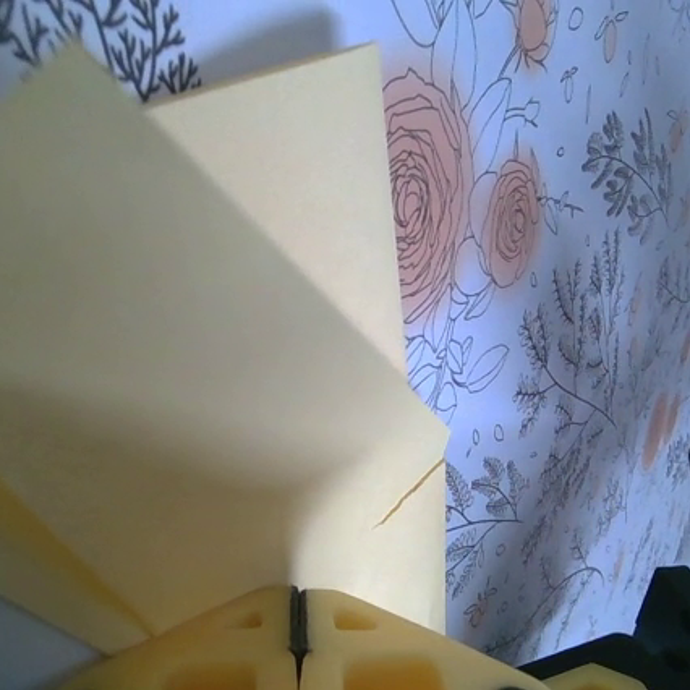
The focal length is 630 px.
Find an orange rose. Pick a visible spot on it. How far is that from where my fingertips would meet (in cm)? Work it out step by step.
Where the fingertips would meet: at (296, 620), depth ~ 9.4 cm
Orange rose: at (428, 136), depth ~ 10.2 cm
Ahead = object depth - fingertip depth = 10.2 - 9.4 = 0.8 cm
Right of the fingertips ~ 2.2 cm
Down from the fingertips ~ -7.5 cm
Straight-line distance = sqrt(ahead**2 + right**2 + down**2) = sqrt(0.8**2 + 2.2**2 + (-7.5)**2) = 7.9 cm
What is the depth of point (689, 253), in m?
0.283
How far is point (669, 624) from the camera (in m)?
0.169
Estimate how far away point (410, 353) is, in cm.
11.1
